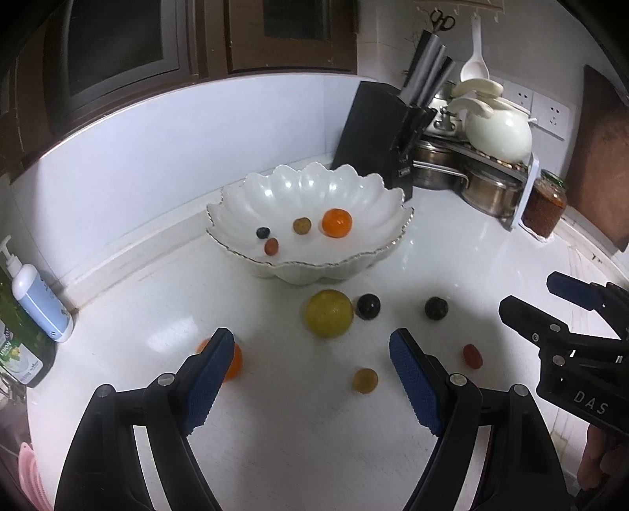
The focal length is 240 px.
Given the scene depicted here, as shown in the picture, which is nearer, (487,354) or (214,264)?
(487,354)

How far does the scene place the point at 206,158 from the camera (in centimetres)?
33.8

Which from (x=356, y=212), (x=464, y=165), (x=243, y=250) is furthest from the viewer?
(x=464, y=165)

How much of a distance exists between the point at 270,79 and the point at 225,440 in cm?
50.1

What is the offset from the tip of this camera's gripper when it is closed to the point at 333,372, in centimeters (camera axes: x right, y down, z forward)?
(2.1, 6.6, 8.5)

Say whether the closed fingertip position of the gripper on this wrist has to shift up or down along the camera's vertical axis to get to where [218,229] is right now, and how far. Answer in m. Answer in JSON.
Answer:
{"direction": "up", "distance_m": 0.084}

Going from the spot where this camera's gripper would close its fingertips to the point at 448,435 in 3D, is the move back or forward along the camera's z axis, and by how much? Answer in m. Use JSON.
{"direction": "back", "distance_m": 0.083}

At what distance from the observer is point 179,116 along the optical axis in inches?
10.48

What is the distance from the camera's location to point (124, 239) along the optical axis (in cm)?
30.1

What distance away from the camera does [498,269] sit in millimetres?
305

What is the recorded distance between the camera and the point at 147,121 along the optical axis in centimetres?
23.6

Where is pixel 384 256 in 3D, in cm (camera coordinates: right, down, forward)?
(8.6, -1.2, 27.9)

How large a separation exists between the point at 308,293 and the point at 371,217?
0.168 meters

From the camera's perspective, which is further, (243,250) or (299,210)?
(299,210)

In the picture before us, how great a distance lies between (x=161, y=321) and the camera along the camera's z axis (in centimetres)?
25.8

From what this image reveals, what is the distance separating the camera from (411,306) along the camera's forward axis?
10.54 inches

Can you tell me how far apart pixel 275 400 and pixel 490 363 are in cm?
23.1

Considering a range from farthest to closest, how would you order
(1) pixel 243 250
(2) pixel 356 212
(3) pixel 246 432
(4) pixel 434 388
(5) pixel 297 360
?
1. (2) pixel 356 212
2. (1) pixel 243 250
3. (5) pixel 297 360
4. (3) pixel 246 432
5. (4) pixel 434 388

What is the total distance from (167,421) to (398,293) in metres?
0.276

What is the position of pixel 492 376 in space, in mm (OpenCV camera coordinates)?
(195, 118, 188)

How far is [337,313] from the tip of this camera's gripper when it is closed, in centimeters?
9.7

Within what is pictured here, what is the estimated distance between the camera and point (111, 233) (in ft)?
0.916

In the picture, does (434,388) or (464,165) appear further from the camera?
(464,165)

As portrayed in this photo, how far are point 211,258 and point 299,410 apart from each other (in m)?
0.252

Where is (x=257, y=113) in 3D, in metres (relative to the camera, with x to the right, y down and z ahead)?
(-0.094, -0.264, 0.348)

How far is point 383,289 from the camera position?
289mm

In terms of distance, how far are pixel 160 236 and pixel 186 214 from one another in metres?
0.058
